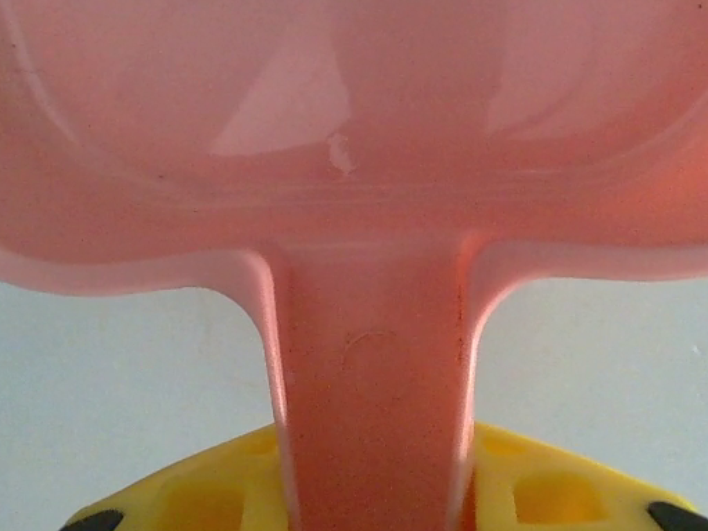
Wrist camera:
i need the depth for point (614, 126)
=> Maybe 3.4in.
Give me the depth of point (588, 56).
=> Approximately 3.4in.
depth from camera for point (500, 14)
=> Around 3.4in.
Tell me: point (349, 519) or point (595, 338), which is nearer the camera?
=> Point (349, 519) is in front.
